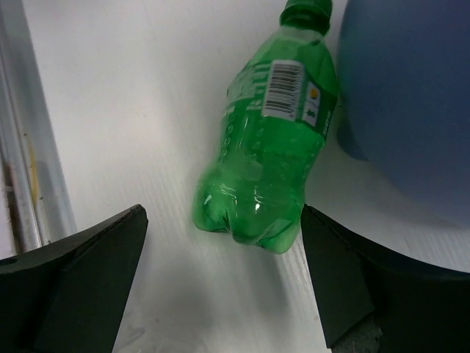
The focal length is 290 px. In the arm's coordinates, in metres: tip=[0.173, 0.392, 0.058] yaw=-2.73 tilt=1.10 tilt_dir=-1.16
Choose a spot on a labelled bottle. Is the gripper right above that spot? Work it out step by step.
Labelled bottle: at (250, 194)
Where the gripper would land: (223, 212)
Offset right in the picture ≈ 0.013 m
Offset up in the picture ≈ 0.007 m
Picture right, in the arm's axes = (cos(yaw), sin(yaw)) = (cos(-2.73), sin(-2.73)) = (-0.916, -0.400)
Picture up, in the arm's axes = (-sin(yaw), cos(yaw)) = (0.400, -0.916)
Move = offset right * picture right + offset up * picture up = 0.013 * (-0.916, -0.400) + 0.007 * (0.400, -0.916) = (-0.009, -0.012) m
New position = tip + move = (0.173, 0.392) + (-0.009, -0.012) = (0.164, 0.380) m
Length of the move = sqrt((-0.009)^2 + (-0.012)^2) = 0.015 m
Lined up (within 0.02 m)? 0.015 < 0.02, so yes
